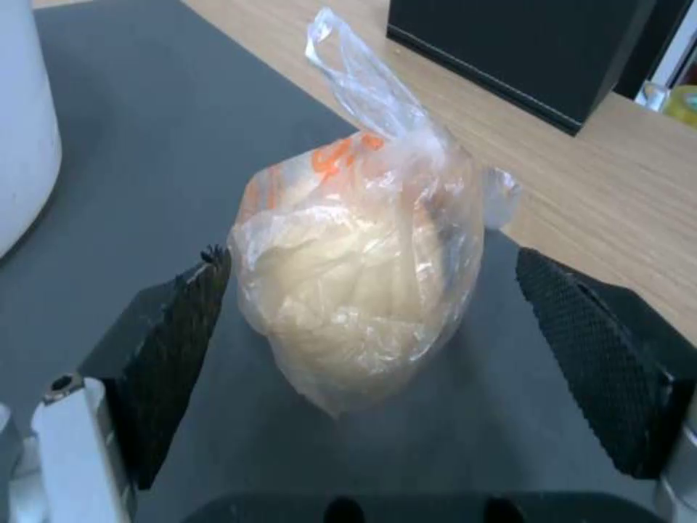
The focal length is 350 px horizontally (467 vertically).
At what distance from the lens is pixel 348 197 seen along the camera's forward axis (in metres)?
0.113

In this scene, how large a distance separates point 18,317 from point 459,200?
0.585 feet

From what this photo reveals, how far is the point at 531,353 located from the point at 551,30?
0.713ft

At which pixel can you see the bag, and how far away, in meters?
(363, 275), 0.110 meters

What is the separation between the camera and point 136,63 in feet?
0.900

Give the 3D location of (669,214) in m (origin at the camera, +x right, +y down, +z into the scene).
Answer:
(0.209, -0.023, 0.229)

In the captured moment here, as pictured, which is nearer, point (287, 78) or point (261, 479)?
point (261, 479)

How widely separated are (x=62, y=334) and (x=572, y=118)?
13.40 inches

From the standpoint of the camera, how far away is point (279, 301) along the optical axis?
10.9 centimetres

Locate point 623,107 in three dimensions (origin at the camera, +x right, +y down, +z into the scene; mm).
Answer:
(251, -107, 322)

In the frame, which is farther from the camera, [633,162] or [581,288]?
[633,162]

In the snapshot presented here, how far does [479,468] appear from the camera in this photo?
12.7cm

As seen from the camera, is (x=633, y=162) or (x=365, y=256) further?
(x=633, y=162)

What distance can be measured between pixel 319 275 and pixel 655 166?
0.960 ft

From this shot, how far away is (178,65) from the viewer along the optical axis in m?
0.279

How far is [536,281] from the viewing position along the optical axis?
116 millimetres

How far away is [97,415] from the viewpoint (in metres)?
0.064

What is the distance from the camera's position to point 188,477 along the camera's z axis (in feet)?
0.384
